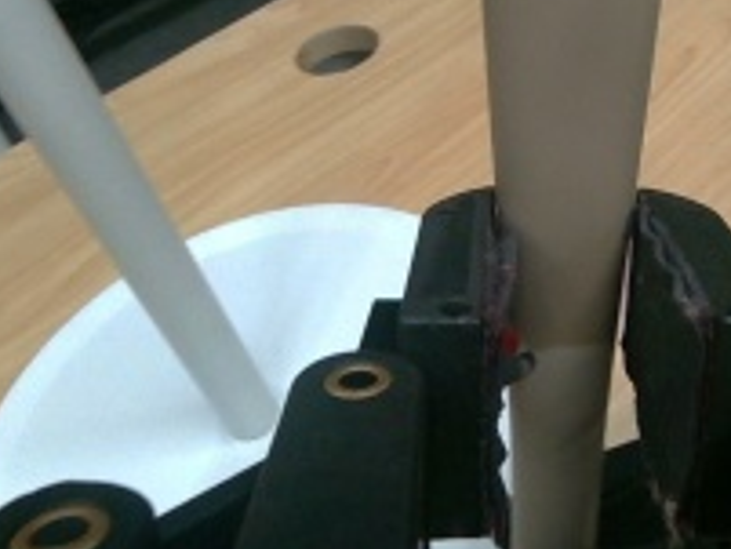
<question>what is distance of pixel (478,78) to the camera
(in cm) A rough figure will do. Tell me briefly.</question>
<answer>Depth: 41 cm.</answer>
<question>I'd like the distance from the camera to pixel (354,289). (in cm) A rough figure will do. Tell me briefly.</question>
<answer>Around 32 cm.</answer>
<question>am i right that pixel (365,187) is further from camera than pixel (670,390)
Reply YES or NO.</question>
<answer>YES</answer>
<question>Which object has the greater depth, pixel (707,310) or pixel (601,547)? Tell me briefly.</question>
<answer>pixel (601,547)</answer>
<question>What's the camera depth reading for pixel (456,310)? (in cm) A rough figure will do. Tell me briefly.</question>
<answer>Close to 8 cm.</answer>
